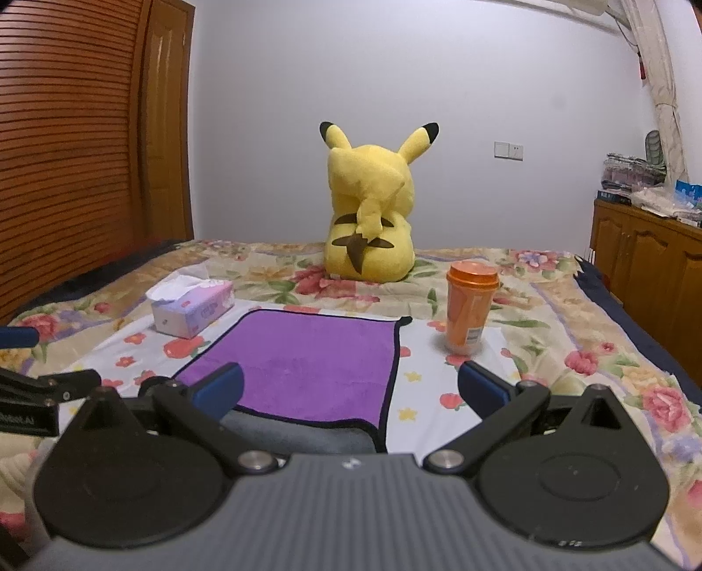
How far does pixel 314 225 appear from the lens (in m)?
1.88

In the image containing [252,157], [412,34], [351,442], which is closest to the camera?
[351,442]

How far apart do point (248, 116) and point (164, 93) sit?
23.07 inches

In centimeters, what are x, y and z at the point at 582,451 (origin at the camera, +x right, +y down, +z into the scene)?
(4.8, 3.4, 4.9)

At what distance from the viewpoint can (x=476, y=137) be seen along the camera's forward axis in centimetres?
154.5

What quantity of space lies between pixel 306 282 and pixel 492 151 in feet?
4.46

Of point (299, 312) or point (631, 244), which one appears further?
point (631, 244)

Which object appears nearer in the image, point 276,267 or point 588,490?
point 588,490

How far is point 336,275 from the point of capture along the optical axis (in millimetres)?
844

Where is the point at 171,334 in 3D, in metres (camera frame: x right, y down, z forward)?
(-0.327, 0.084, 0.516)

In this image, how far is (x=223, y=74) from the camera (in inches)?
63.94

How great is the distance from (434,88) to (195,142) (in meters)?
1.53

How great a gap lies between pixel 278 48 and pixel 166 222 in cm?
126.9

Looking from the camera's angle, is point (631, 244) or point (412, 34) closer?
point (631, 244)

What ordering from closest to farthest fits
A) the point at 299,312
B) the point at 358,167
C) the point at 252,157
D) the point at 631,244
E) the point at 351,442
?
1. the point at 351,442
2. the point at 299,312
3. the point at 358,167
4. the point at 631,244
5. the point at 252,157

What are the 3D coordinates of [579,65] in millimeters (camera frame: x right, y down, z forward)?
(1337, -1314, 1218)

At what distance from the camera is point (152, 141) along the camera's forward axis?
1.49 m

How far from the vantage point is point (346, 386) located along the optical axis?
413 millimetres

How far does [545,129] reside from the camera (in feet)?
4.70

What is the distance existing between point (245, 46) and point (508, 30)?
1.59 metres

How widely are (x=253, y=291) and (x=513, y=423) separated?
0.77m

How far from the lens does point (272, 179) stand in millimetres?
1828

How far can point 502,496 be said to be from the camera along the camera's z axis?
0.139 ft
